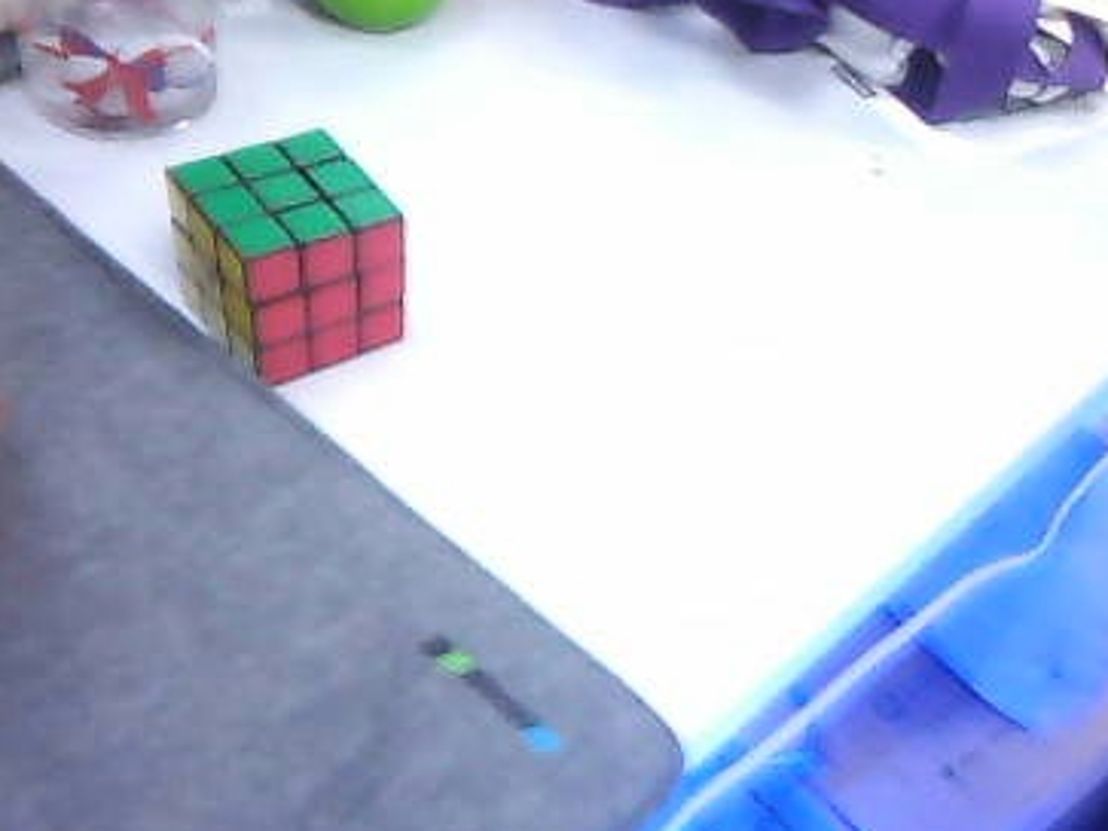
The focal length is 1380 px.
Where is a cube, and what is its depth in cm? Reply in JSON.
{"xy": [285, 227], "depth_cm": 44.8}
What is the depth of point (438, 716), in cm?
35.7
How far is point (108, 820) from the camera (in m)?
0.33
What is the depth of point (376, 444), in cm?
46.4
